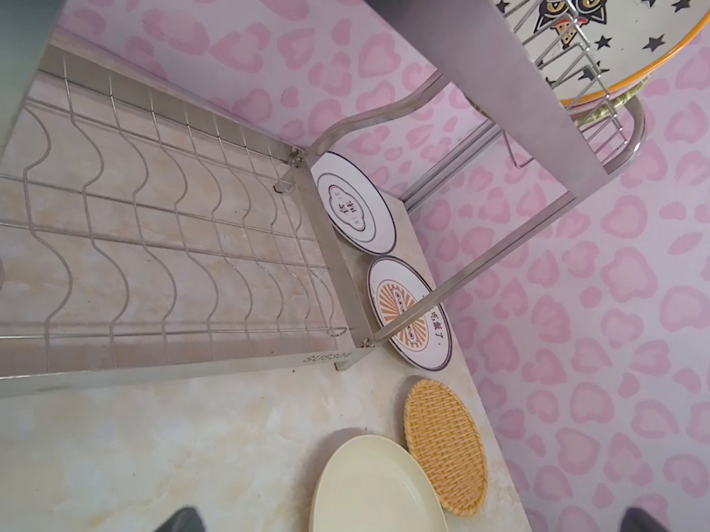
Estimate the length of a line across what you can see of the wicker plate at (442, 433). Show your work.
Actual size ≈ 17.9 cm
Edges: (413, 387), (482, 504)
Apparent size = √((482 - 413)² + (504 - 387)²) = 136 px
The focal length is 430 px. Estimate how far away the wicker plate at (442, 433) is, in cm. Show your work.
Depth = focal length × actual size / apparent size = 430 × 17.9 / 136 = 56.6 cm
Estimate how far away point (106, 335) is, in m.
0.348
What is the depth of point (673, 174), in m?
0.703
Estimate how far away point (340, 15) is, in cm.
60.1
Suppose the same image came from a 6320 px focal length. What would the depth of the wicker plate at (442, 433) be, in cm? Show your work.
Depth = focal length × actual size / apparent size = 6320 × 17.9 / 136 = 831.8 cm
